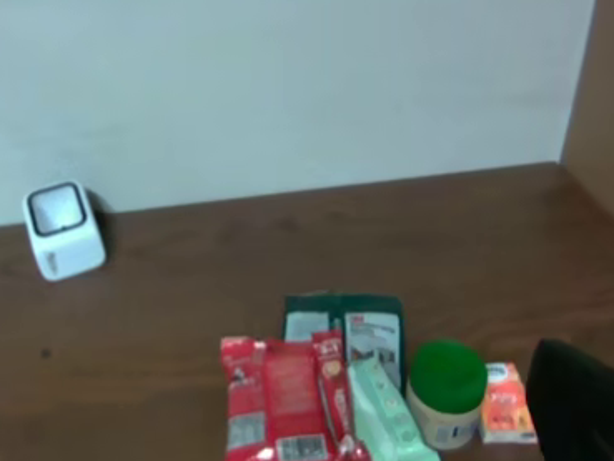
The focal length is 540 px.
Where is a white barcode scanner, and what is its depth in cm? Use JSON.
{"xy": [60, 220], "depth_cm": 74.6}
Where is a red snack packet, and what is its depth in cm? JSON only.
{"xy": [326, 340], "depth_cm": 57.0}
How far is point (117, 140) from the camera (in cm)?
79.2
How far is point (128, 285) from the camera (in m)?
0.73
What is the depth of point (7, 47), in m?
0.70
